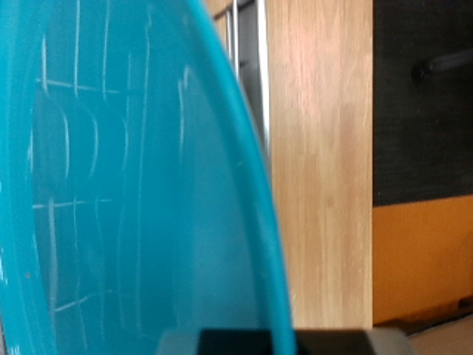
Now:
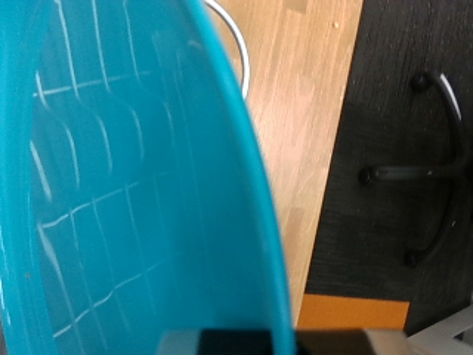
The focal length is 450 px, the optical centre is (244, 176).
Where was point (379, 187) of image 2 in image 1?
[435, 81]
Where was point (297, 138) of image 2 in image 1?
[332, 29]
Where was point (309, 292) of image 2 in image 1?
[383, 204]
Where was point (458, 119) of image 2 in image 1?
out of view
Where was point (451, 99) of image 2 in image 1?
out of view
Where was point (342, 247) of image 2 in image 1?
[408, 152]
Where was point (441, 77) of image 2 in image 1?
out of view
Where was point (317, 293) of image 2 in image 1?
[391, 203]
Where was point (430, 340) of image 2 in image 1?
out of view
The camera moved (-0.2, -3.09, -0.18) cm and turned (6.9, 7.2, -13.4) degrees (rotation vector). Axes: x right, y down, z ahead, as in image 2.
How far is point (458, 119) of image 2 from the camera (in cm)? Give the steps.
Same point in image 1: out of view, so can't triangulate
Depth ≈ 151.1 cm
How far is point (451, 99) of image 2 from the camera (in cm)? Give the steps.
Same point in image 1: out of view, so can't triangulate
Depth ≈ 149.1 cm
